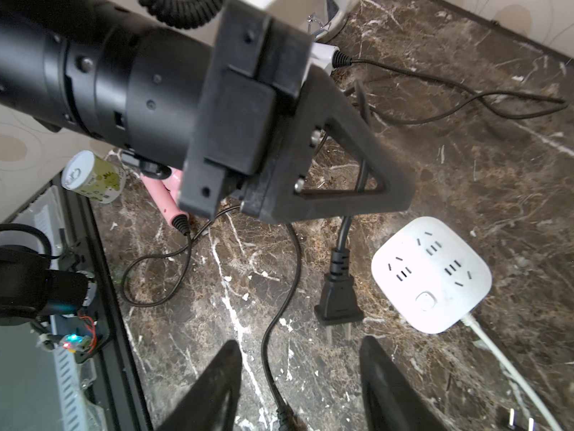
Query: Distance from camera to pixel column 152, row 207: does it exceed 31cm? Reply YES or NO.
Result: YES
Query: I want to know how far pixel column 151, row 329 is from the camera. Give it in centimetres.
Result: 37.5cm
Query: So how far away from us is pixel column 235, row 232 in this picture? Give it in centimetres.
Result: 37.8cm
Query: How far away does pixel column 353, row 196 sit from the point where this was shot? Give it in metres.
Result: 0.122m
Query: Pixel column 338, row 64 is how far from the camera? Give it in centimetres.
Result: 39.4cm
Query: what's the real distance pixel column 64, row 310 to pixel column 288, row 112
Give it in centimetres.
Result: 48.4cm
